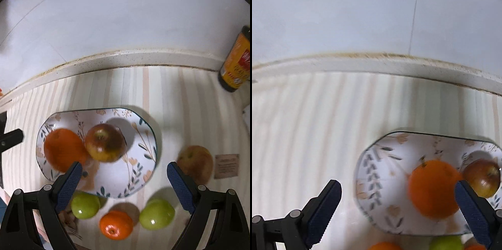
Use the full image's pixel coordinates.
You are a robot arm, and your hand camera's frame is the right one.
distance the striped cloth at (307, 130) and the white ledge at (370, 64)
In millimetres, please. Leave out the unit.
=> 172
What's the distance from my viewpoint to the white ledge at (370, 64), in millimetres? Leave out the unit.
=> 277
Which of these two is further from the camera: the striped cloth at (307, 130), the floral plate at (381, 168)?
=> striped cloth
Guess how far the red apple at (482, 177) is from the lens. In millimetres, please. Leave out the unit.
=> 167
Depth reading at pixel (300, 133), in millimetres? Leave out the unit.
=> 277
